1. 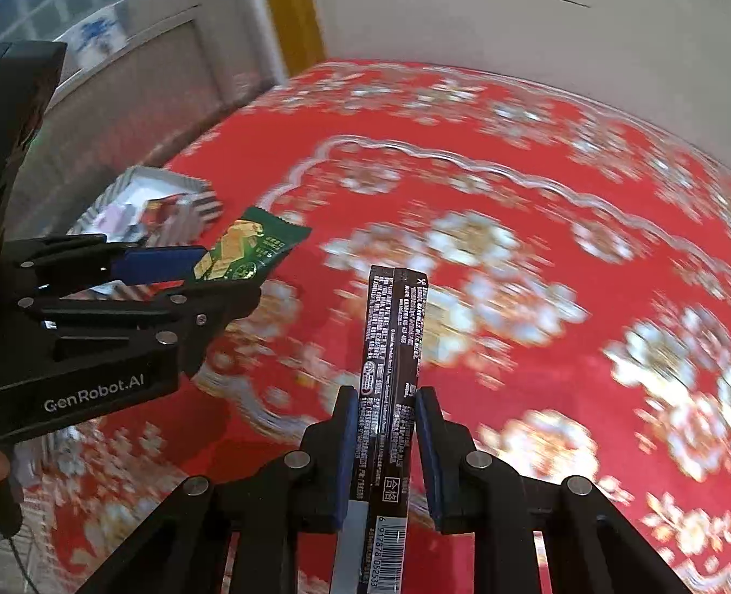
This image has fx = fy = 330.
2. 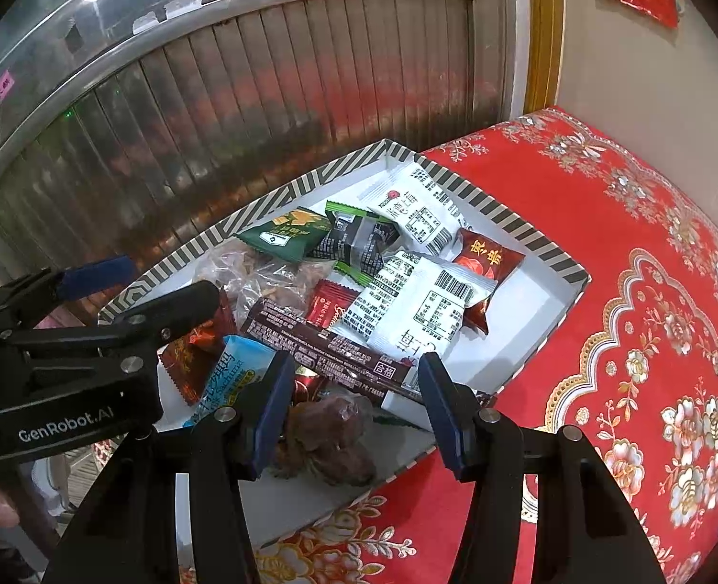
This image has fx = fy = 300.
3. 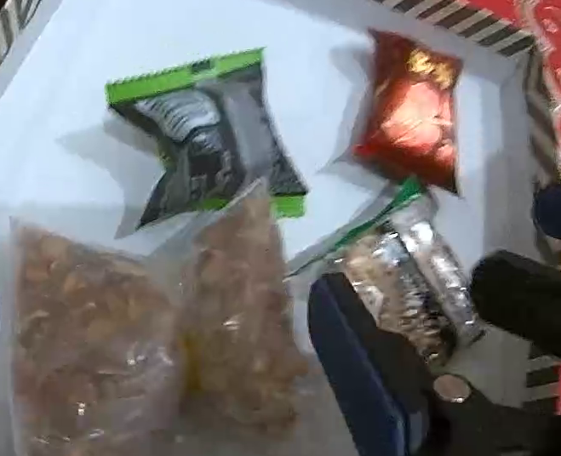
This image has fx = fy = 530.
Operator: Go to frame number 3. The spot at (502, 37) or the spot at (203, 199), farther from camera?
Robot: the spot at (502, 37)
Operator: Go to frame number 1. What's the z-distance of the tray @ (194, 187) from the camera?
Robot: 0.283 metres
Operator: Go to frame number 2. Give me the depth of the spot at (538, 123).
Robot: 0.350 metres
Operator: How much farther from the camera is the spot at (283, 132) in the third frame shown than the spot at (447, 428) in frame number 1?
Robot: 0.112 metres
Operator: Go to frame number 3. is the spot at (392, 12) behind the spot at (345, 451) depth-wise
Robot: yes
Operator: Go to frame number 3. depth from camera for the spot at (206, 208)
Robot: 0.159 metres
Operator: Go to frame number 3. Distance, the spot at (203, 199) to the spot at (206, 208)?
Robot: 0.004 metres
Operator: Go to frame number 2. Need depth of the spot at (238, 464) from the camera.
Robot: 0.059 metres
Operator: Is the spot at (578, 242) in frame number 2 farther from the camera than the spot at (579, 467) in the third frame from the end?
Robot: yes
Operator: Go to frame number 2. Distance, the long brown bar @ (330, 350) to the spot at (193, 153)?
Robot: 0.223 metres
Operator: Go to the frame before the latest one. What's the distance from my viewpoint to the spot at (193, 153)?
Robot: 0.220 metres
